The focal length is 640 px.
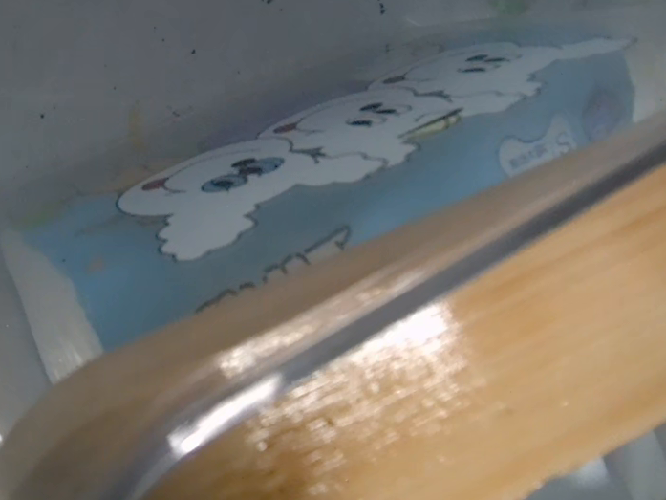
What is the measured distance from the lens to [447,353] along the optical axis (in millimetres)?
78

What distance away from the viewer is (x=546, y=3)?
0.805 feet

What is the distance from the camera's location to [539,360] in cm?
8.7

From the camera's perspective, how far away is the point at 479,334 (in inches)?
3.15

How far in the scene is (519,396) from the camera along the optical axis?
8.6cm

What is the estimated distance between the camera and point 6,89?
12.8 cm

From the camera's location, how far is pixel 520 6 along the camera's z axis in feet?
0.777

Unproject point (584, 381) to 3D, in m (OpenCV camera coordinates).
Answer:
(0.029, 0.015, 0.093)

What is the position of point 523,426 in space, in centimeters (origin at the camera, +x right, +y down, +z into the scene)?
(2.1, 2.0, 8.8)

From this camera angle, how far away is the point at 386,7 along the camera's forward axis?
197mm

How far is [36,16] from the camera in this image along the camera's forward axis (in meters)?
0.129
